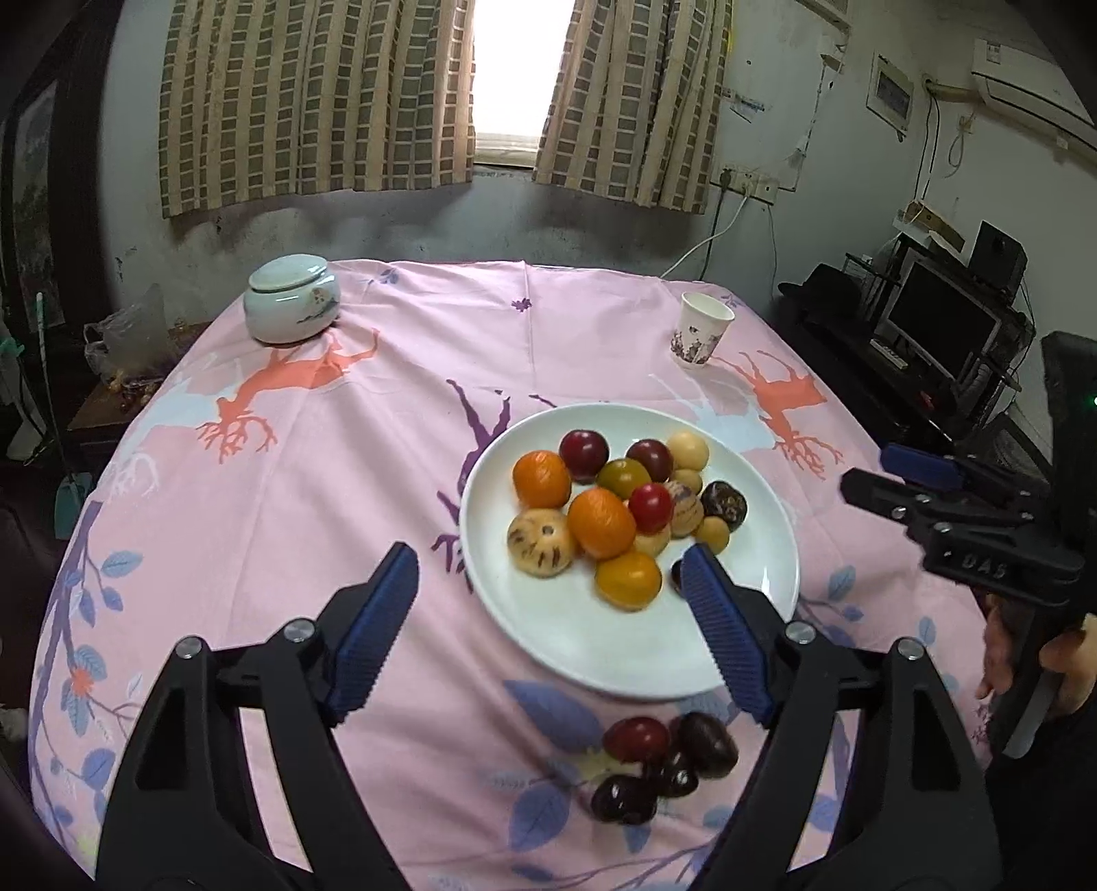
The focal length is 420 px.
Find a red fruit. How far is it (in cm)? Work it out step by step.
Pixel: (649, 502)
Edges: (643, 485), (661, 529)
Apparent size = √((661 − 643)² + (529 − 485)²) = 48 px
Real size ≈ 3.2 cm
Depth = focal length × real size / apparent size = 420 × 3.2 / 48 = 28.0 cm
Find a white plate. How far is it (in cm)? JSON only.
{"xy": [653, 654], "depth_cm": 23.9}
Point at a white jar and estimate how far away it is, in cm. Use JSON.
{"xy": [291, 298], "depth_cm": 41.5}
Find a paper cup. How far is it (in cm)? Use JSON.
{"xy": [703, 323], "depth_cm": 47.1}
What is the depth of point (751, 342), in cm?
58.6
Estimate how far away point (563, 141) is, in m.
0.829
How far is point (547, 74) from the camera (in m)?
0.805
